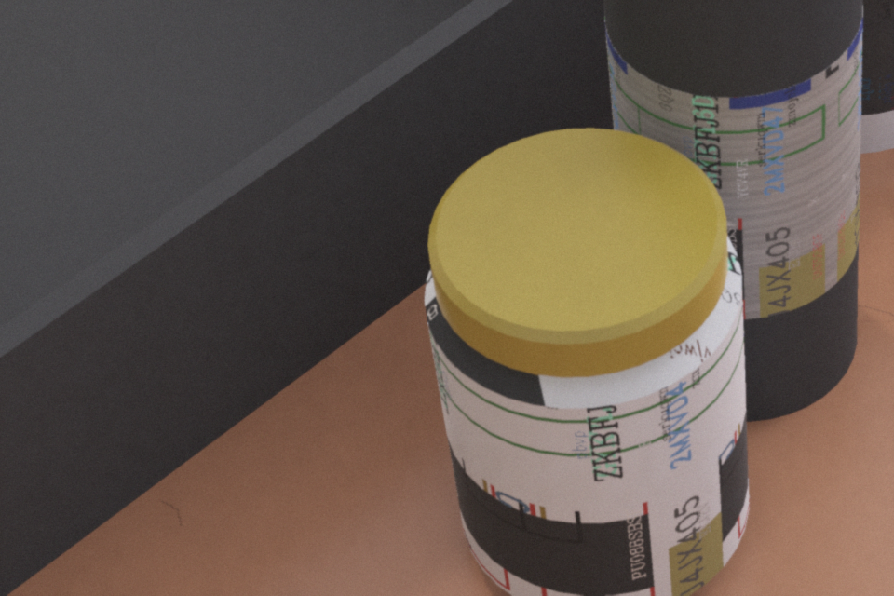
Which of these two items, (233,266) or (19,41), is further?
(19,41)

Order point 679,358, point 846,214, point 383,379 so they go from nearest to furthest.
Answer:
point 679,358, point 846,214, point 383,379

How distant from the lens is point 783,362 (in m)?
0.63

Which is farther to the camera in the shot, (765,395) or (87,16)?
(87,16)

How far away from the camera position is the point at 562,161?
56.4 cm

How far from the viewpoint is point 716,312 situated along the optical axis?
550mm

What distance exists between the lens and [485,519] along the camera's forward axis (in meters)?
0.59

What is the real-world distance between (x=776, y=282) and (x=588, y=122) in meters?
0.12

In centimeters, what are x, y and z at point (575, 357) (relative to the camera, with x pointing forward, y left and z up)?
(53.2, -2.8, -1.3)

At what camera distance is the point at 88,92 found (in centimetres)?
75.5

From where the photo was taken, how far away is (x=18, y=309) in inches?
27.39

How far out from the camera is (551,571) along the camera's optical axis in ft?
1.93

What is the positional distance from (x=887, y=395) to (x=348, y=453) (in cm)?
14.2

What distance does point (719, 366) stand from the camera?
1.815 feet

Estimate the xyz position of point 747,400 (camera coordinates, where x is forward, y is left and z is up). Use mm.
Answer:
(637, -77, -26)

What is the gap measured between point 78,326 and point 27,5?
0.22 meters

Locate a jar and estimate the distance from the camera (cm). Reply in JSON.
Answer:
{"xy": [591, 366], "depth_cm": 53.5}

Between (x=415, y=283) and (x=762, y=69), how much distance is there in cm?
16.2
